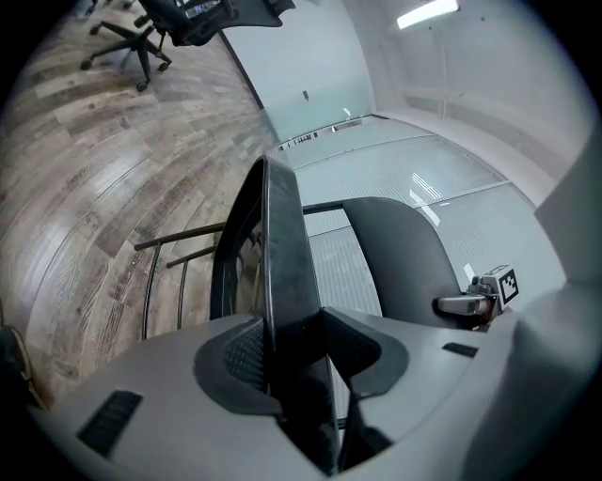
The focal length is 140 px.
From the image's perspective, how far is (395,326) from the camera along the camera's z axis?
2.69 inches

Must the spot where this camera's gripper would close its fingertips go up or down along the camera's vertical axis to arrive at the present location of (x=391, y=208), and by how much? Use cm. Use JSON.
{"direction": "up", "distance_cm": 12.8}

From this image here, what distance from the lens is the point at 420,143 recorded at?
3.943 feet

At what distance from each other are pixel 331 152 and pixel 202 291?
1973mm

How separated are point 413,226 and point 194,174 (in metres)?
1.145

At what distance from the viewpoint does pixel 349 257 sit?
29.58 inches

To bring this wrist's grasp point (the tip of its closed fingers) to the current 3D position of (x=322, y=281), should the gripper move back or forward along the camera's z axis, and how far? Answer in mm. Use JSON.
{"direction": "forward", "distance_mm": 627}

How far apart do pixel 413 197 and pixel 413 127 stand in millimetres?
1978

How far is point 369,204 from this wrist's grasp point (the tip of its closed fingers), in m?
0.276

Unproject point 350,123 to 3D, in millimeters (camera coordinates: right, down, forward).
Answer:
(1192, -2912, 2819)

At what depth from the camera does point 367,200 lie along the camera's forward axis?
0.306 metres

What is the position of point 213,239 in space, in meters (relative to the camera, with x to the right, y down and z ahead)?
(-0.565, -0.010, 0.823)

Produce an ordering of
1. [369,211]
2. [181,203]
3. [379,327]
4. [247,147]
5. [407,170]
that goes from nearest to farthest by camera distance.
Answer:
[379,327] → [369,211] → [181,203] → [407,170] → [247,147]

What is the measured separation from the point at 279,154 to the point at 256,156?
78.2 cm

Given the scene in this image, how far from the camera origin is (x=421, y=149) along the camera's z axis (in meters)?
1.113

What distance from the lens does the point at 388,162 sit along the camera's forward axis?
1141mm

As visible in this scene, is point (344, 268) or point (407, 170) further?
point (407, 170)

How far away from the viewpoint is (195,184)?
750mm

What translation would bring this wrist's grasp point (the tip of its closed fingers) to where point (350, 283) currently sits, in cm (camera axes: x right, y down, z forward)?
(23.5, 16.2, 56.9)

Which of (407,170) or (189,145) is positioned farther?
(407,170)

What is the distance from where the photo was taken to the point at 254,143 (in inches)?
72.34

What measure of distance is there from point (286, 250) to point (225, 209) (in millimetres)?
1079

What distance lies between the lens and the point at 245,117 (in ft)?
5.634

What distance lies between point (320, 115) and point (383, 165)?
2762mm

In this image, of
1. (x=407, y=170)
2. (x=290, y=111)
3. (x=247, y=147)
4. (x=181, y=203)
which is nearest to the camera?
(x=181, y=203)

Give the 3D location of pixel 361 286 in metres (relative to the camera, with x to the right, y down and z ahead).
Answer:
(0.289, 0.222, 0.644)
